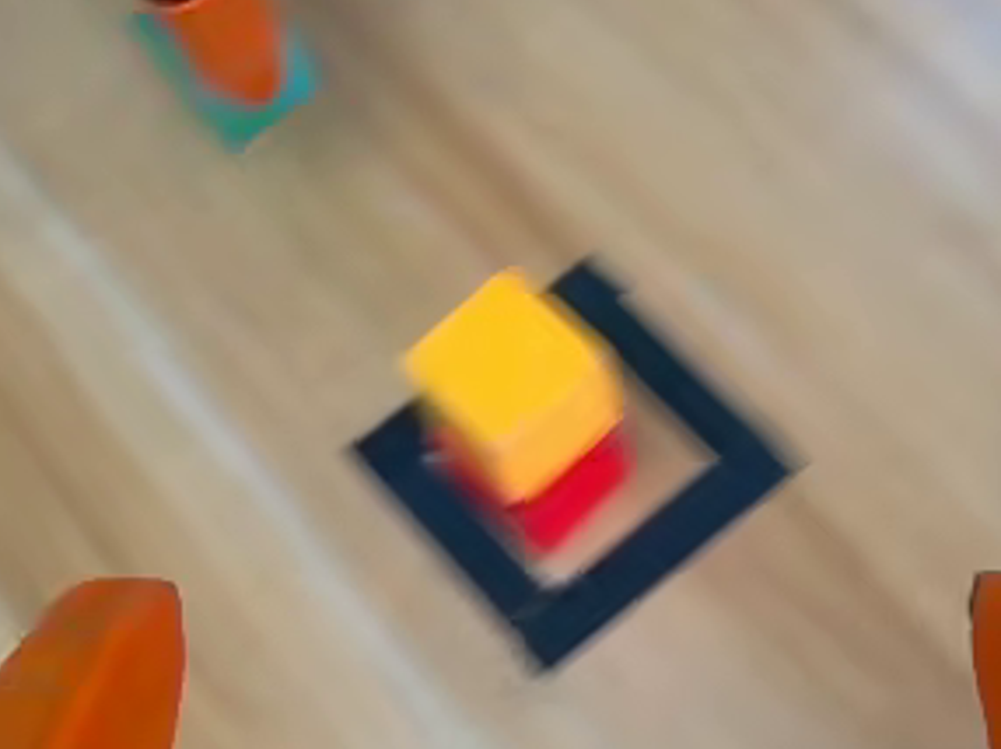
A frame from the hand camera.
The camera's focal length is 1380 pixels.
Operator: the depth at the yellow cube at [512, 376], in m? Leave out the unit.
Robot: 0.354
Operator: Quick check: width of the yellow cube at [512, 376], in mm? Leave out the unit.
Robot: 44
